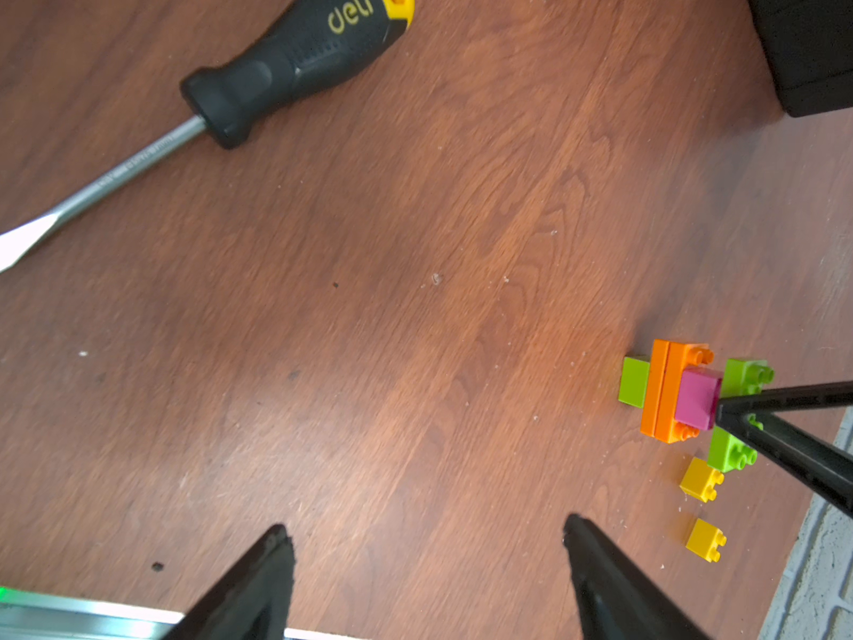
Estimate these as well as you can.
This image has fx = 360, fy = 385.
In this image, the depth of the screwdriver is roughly twelve centimetres.
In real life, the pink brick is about four centimetres long.
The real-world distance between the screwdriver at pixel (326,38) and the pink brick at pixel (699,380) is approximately twenty-seven centimetres.
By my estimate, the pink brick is twenty-four centimetres from the camera.
